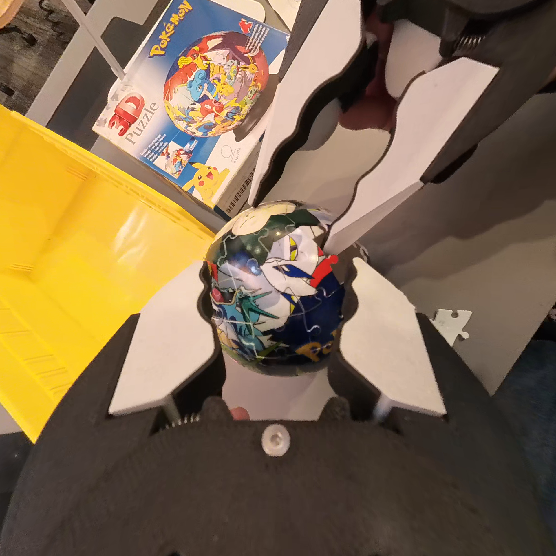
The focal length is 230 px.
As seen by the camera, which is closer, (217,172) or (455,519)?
(455,519)

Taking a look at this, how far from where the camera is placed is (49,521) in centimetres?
4.2

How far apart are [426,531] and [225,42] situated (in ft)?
1.217

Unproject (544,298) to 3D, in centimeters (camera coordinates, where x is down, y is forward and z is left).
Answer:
(1.8, 19.8, -22.6)

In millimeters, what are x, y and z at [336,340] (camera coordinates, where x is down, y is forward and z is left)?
(20, 76, -19)

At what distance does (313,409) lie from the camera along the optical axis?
231 millimetres

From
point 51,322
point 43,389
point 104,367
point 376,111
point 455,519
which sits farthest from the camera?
point 51,322

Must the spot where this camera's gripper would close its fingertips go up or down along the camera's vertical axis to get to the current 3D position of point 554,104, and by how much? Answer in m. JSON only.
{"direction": "up", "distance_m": 0.150}

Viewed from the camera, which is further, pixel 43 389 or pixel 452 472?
pixel 43 389

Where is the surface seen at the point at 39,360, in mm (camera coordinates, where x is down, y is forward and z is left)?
(84, 237, 242)

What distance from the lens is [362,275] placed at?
4.23 inches

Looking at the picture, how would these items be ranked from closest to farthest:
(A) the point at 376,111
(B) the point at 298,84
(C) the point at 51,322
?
(B) the point at 298,84, (A) the point at 376,111, (C) the point at 51,322

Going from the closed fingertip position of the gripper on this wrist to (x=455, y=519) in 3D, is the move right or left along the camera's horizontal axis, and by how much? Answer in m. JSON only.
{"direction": "right", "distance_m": 0.030}

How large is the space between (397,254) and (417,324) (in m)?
0.170

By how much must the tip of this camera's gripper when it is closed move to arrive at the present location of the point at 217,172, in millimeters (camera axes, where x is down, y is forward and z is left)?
(-97, 95, 61)

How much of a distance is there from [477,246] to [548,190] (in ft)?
0.248

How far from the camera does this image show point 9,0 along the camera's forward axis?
0.175 m

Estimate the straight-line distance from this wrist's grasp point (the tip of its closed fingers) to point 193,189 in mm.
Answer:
154

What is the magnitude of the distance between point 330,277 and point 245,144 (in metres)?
0.185

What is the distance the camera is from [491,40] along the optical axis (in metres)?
0.083

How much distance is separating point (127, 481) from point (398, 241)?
0.827 feet

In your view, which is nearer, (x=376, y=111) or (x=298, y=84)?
(x=298, y=84)

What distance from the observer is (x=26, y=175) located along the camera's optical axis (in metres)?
0.294

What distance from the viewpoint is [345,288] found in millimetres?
126

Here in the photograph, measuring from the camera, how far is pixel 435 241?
0.738ft

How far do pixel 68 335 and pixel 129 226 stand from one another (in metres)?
0.154

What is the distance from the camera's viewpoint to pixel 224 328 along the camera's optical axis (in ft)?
0.449
